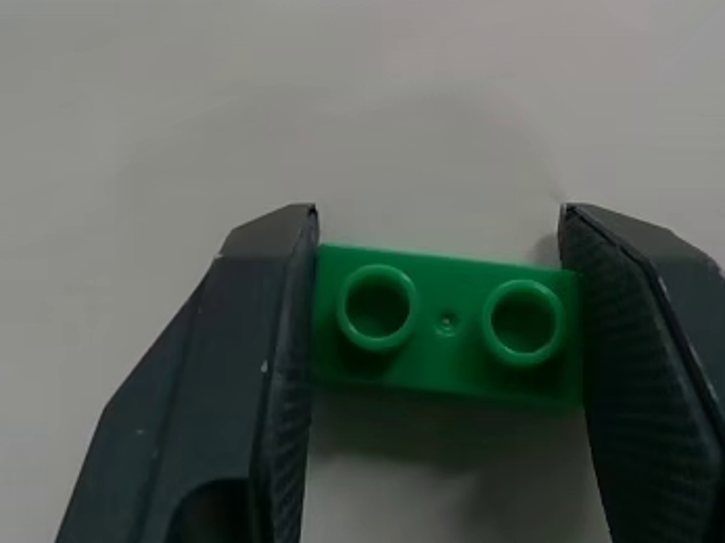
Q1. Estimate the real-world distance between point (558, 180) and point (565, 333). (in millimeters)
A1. approx. 24 millimeters

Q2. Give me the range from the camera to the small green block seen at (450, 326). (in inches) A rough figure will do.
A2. approx. 4 inches

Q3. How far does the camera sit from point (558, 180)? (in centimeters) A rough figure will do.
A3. approx. 11 centimeters

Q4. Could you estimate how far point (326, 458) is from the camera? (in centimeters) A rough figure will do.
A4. approx. 10 centimeters

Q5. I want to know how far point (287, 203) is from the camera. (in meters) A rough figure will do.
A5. approx. 0.11 meters

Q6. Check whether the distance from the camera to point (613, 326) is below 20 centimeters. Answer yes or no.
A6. yes

